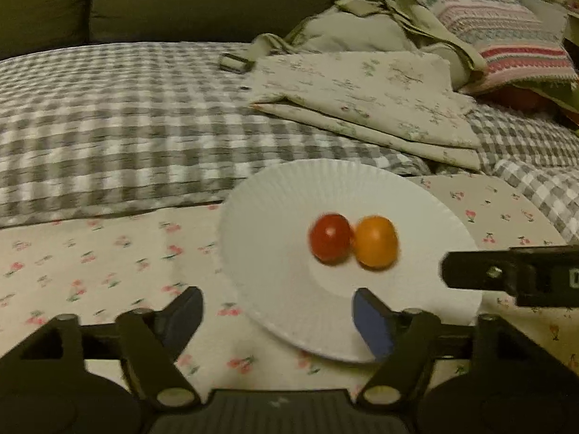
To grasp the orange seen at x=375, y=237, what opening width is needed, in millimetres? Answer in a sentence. In reality, the orange seen at x=375, y=237 is 36 mm wide.
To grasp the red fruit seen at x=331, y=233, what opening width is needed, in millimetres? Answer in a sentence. In reality, the red fruit seen at x=331, y=233 is 34 mm wide.
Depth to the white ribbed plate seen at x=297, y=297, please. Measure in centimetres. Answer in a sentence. Seen from the camera, the white ribbed plate seen at x=297, y=297 lies at a depth of 24.2 cm.
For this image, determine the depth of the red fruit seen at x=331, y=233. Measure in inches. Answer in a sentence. Relative to the camera, the red fruit seen at x=331, y=233 sits at a depth of 10.7 in.
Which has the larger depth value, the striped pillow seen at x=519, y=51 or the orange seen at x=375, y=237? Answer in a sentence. Of the striped pillow seen at x=519, y=51 and the orange seen at x=375, y=237, the more remote from the camera is the striped pillow.
